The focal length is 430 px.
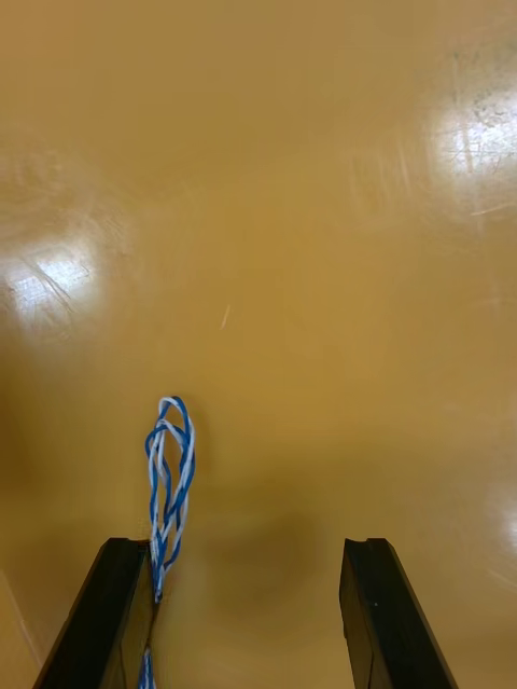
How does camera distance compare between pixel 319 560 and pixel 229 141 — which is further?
pixel 319 560

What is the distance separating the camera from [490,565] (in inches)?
4.86

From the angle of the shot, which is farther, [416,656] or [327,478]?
[327,478]

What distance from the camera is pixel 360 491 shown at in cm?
11.9

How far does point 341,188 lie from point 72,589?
0.136 meters

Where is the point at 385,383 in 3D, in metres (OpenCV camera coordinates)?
(0.033, 0.010, 0.113)

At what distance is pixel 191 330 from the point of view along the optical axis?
0.361 ft

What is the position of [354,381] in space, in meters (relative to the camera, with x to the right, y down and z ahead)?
(0.025, 0.010, 0.113)

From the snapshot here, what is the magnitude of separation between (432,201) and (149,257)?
7.2 cm

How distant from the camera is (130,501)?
119 millimetres

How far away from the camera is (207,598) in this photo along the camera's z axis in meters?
0.125

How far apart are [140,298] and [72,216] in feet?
0.086

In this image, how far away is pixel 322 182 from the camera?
104 millimetres

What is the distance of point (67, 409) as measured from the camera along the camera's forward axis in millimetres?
114

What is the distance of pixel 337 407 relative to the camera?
0.374ft

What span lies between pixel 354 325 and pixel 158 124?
0.069 meters

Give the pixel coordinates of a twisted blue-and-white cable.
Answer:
(170, 465)

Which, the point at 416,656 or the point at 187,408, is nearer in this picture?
the point at 416,656
